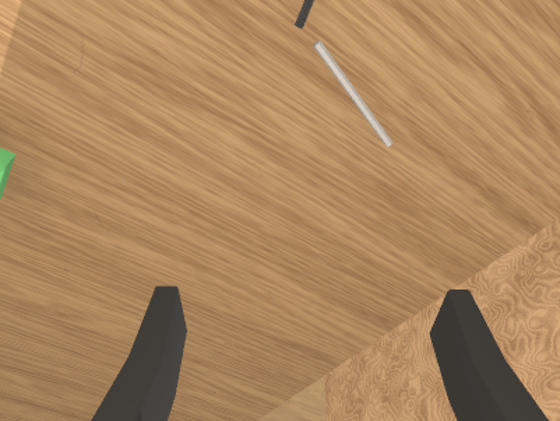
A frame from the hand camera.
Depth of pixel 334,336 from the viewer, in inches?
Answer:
13.1 inches
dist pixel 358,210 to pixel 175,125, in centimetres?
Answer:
10.9 centimetres
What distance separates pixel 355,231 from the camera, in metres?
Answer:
0.267 metres
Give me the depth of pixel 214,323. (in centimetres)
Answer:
32.6 centimetres
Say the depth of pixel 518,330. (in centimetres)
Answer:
59.7 centimetres
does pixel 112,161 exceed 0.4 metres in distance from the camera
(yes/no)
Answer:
No
